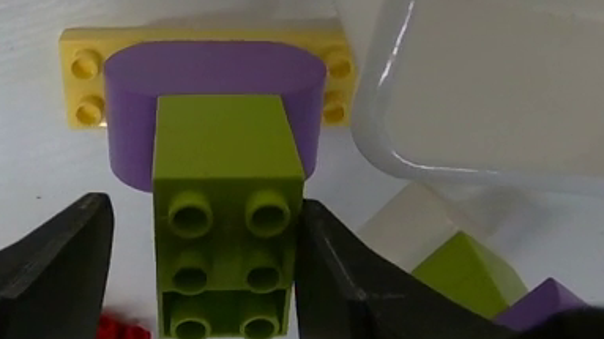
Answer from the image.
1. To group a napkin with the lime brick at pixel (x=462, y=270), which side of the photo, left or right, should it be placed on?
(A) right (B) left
A
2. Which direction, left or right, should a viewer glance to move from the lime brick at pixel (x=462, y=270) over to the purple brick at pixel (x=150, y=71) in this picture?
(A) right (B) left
B
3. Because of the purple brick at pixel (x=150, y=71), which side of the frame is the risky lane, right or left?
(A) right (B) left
B
